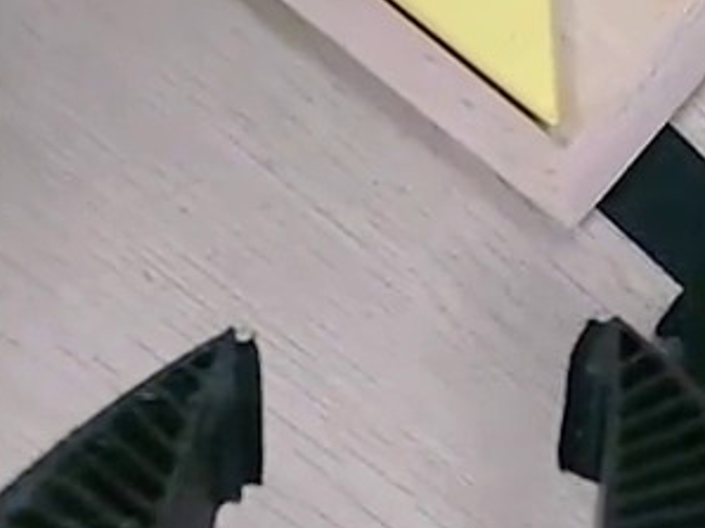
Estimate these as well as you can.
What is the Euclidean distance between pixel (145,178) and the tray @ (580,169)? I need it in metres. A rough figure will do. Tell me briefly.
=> Roughly 0.07 meters.
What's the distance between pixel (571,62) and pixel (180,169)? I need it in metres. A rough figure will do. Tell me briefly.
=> Roughly 0.07 meters.
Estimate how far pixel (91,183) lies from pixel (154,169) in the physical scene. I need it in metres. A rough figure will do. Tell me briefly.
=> About 0.01 meters, straight-line.
